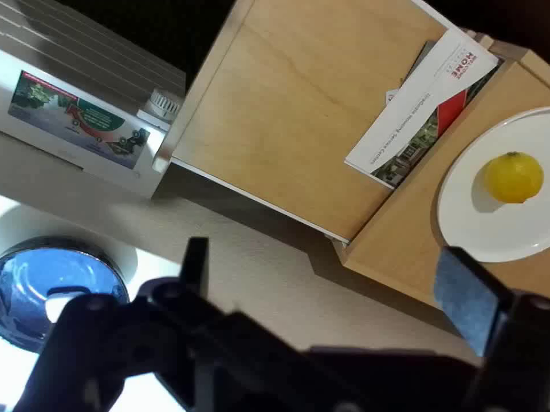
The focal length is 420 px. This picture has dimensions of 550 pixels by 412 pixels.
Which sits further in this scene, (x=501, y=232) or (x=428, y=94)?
(x=501, y=232)

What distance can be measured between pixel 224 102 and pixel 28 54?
0.336 meters

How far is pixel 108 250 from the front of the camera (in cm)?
61.7

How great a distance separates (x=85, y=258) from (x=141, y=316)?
548 millimetres

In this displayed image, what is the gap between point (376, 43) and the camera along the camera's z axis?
557 mm

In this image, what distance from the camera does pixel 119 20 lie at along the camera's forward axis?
1.121m

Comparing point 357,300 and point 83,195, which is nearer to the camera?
point 83,195

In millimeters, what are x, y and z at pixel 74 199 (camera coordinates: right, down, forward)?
(-309, -9, 632)

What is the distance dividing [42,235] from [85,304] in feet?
1.855

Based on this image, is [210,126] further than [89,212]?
No

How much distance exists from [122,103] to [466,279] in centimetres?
65.9

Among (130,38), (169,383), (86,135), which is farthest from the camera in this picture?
(130,38)

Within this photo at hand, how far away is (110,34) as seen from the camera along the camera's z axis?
97.8 centimetres

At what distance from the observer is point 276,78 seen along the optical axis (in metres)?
0.561

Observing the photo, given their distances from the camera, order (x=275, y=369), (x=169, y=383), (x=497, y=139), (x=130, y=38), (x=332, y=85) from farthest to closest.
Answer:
(x=130, y=38) → (x=497, y=139) → (x=332, y=85) → (x=169, y=383) → (x=275, y=369)

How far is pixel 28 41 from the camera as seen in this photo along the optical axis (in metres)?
0.673

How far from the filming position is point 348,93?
586 mm

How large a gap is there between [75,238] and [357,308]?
22.30 inches

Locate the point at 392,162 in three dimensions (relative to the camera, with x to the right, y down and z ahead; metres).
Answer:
(0.177, -0.067, 0.651)

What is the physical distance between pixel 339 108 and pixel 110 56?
519mm

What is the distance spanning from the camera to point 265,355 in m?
0.085

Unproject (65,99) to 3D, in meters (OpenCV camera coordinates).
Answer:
(-0.333, -0.168, 0.650)

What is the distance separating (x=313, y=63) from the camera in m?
0.558
